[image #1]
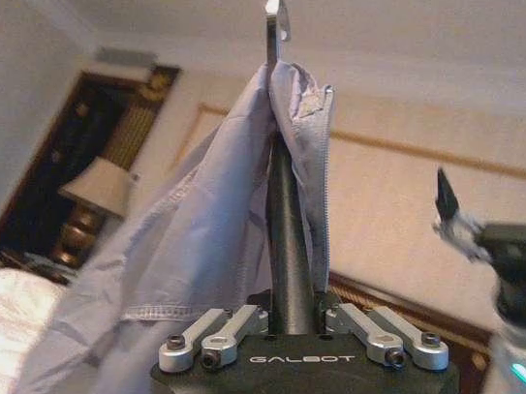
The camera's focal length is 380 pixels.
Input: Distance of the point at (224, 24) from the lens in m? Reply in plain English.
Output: The point at (224, 24) sits 2.71 meters from the camera.
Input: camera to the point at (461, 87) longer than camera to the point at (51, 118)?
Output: no
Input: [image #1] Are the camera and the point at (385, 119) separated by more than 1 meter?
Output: yes
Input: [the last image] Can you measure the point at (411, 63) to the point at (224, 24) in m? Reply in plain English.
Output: distance from the point at (411, 63) to the point at (224, 24) is roughly 1.30 meters
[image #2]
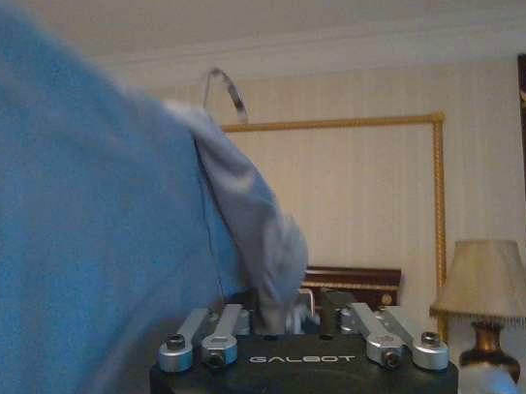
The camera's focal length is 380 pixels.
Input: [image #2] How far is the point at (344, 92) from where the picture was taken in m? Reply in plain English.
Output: The image puts the point at (344, 92) at a depth of 2.12 meters.
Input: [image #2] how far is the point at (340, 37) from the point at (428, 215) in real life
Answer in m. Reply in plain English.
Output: The real-world distance between the point at (428, 215) and the point at (340, 37) is approximately 1.10 meters.
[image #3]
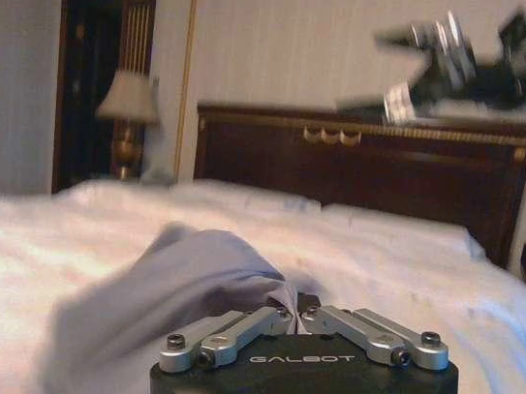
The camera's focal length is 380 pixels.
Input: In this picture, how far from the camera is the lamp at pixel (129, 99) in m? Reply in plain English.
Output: From the viewpoint of this photo, the lamp at pixel (129, 99) is 2.60 meters away.
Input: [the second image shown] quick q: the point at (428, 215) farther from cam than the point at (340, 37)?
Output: no
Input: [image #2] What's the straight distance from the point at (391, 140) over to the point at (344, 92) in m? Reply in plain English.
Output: The distance of the point at (391, 140) from the point at (344, 92) is about 0.38 meters.
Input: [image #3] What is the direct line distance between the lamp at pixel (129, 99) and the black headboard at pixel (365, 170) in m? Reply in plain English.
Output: The real-world distance between the lamp at pixel (129, 99) and the black headboard at pixel (365, 170) is approximately 1.63 meters.
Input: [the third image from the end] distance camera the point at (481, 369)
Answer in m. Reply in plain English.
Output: The estimated depth of the point at (481, 369) from the camera is 1.56 meters.
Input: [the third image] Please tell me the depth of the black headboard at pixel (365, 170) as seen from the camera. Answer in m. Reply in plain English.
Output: The black headboard at pixel (365, 170) sits 2.05 meters from the camera.
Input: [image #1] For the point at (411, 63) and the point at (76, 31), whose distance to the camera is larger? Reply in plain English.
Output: Of the point at (411, 63) and the point at (76, 31), the one with the larger depth is the point at (76, 31).
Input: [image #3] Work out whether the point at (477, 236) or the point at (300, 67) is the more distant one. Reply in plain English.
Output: Of the pair the point at (477, 236) and the point at (300, 67), the one farther out is the point at (300, 67).
